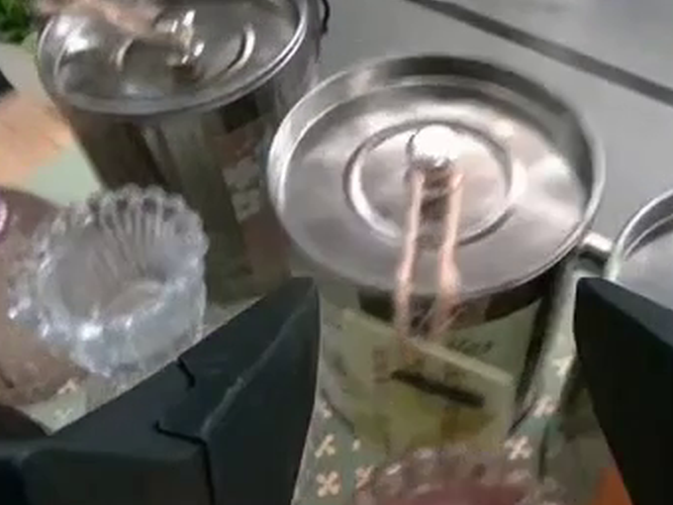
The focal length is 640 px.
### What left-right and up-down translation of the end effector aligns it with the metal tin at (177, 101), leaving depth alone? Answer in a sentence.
You point straight at the metal tin at (177, 101) after moving 68mm to the left and 20mm up.

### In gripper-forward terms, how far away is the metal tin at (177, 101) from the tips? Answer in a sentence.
Only counting the approach direction, the metal tin at (177, 101) is forward of the fingertip plane by 64mm.

